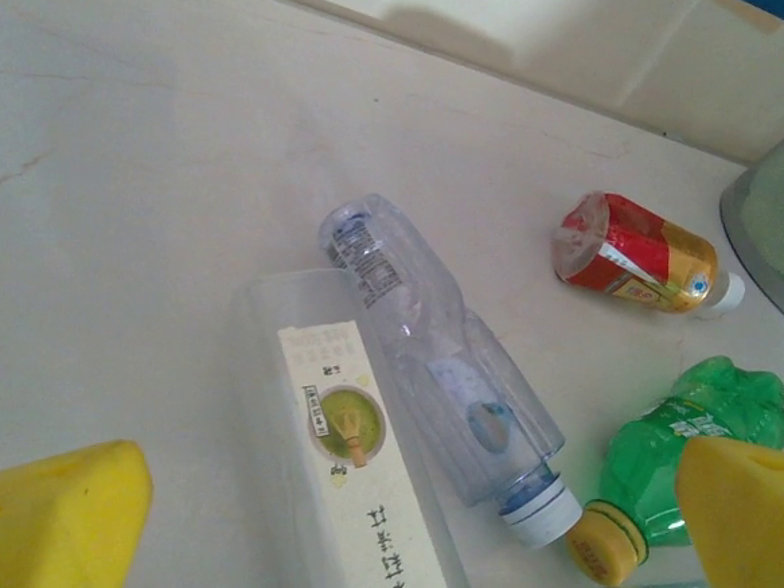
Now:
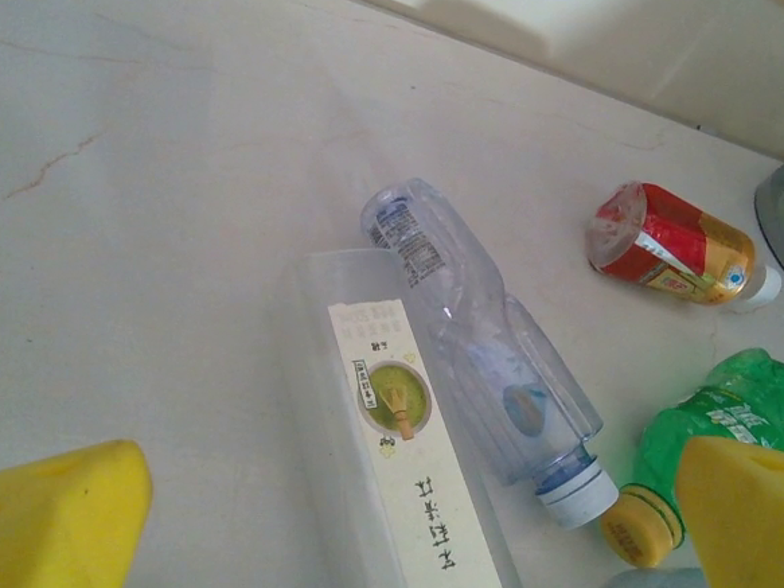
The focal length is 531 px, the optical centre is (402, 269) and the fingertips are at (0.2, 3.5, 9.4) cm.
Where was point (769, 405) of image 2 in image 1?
[732, 414]
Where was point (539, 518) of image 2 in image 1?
[504, 539]
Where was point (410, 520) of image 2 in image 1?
[362, 552]
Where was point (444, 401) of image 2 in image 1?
[400, 424]
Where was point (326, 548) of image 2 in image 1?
[282, 580]
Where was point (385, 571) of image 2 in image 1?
out of view
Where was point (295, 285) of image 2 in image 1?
[246, 309]
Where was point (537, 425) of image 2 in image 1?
[502, 442]
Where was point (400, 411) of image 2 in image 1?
[352, 437]
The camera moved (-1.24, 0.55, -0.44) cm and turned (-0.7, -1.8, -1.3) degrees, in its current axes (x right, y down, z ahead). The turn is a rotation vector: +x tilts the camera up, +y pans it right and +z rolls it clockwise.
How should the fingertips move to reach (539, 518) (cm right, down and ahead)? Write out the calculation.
In image 1: (504, 539)
Lens distortion: small
Without the rotation = (504, 539) rotated by (0.7, 1.8, 1.3) degrees = (515, 535)
Disparity in x = 515 - 539 = -24 px
Pixels from centre = 515 - 402 = 113 px
Depth = (focal length · move right - pixels from centre · move ahead) / disparity = (531 · (-1.24) - 113 · (-0.44)) / (-24) = (-658.44 - (-49.72)) / (-24) = -608.72 / (-24) = 25.4 cm
Right of the camera ≈ 6.6 cm
Down from the camera ≈ 12.0 cm
Offset = (right, down, depth) - fingertips = (6.6, 12.0, 25.4) - (0.2, 3.5, 9.4) = (6.4, 8.5, 16.0) cm
Would the fingertips close on that exact spot? no
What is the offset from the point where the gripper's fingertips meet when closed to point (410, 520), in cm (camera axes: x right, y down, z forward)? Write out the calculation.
In image 1: (362, 552)
Lens distortion: small
Without the rotation = (362, 552) rotated by (0.7, 1.8, 1.3) degrees = (373, 542)
Disparity in x = 373 - 410 = -37 px
Pixels from centre = 373 - 402 = -29 px
Depth = (focal length · move right - pixels from centre · move ahead) / disparity = (531 · (-1.24) - (-29) · (-0.44)) / (-37) = (-658.44 - 12.76) / (-37) = -671.2 / (-37) = 18.1 cm
Right of the camera = (x - centre x) · depth / focal length = (410 - 402) · 18.1 / 531 = 0.3 cm
Down from the camera = (y - centre y) · depth / focal length = (520 - 269) · 18.1 / 531 = 8.6 cm
Offset = (right, down, depth) - fingertips = (0.3, 8.6, 18.1) - (0.2, 3.5, 9.4) = (0.1, 5.1, 8.7) cm
Would the fingertips close on that exact spot? no
